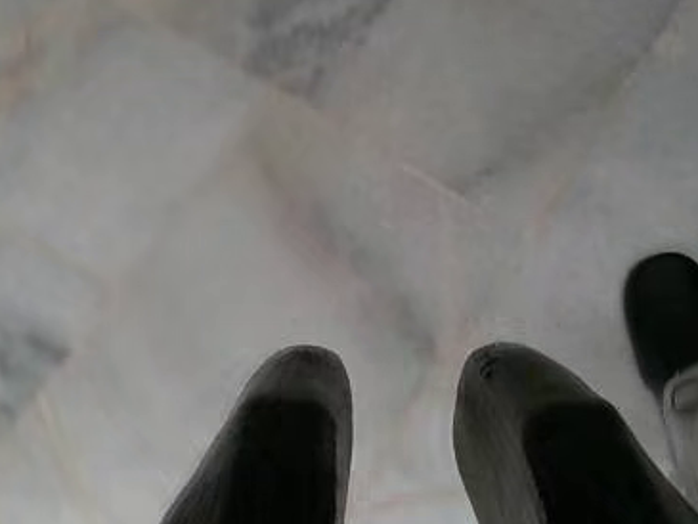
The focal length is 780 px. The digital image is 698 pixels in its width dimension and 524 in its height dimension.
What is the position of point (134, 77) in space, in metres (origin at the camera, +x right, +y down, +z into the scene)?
(-0.197, -0.169, 0.729)

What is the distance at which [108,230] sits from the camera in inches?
28.68

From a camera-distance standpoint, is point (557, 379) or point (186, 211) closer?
point (557, 379)

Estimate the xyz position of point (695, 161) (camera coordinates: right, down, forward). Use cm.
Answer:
(27.7, -8.0, 62.6)

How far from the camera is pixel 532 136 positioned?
0.652m

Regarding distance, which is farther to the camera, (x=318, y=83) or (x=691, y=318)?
(x=318, y=83)

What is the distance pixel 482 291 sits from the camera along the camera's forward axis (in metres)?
0.656

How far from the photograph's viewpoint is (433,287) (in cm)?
66.5

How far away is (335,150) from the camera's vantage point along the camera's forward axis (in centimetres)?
68.6

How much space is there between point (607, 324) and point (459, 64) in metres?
0.249

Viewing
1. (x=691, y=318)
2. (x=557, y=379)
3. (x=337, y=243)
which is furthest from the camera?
(x=337, y=243)

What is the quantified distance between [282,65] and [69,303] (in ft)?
0.976

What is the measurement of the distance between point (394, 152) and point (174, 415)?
1.023 feet

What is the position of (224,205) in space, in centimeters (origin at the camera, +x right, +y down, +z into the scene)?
(-11.2, -5.0, 70.5)

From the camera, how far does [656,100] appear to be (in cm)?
63.3

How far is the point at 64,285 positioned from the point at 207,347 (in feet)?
0.508

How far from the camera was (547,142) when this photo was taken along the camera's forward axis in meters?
0.649

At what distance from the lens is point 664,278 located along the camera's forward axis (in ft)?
2.026

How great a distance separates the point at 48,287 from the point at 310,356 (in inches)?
27.74

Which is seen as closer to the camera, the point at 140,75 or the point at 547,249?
the point at 547,249

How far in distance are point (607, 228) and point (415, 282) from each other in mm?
163

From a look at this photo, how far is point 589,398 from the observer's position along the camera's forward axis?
82 millimetres

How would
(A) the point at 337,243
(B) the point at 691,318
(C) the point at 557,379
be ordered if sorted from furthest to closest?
(A) the point at 337,243, (B) the point at 691,318, (C) the point at 557,379
